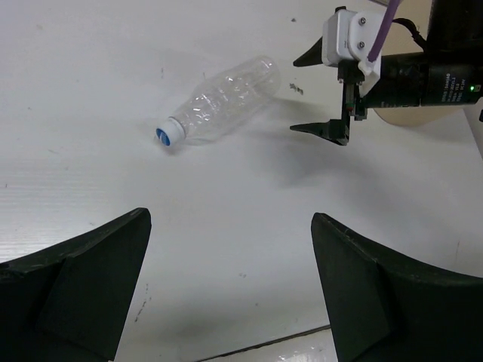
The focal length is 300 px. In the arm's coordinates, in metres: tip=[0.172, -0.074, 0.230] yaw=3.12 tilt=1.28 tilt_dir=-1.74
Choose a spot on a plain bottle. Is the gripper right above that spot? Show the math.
Plain bottle: at (223, 102)
Going straight down, the gripper lands at: (151, 261)
Offset right in the image ≈ 0.066 m
Offset up in the image ≈ 0.214 m
Image right, in the arm's axes = (cos(yaw), sin(yaw)) = (cos(3.12), sin(3.12)) = (-1.000, 0.022)
Image up, in the arm's axes = (-sin(yaw), cos(yaw)) = (-0.022, -1.000)
Move = offset right * image right + offset up * image up = 0.066 * (-1.000, 0.022) + 0.214 * (-0.022, -1.000) = (-0.071, -0.213) m
New position = tip + move = (0.172, -0.074) + (-0.071, -0.213) = (0.101, -0.287) m
Length of the move = sqrt((-0.071)^2 + (-0.213)^2) = 0.225 m
Lined up (within 0.02 m)? 0.225 >= 0.02, so no
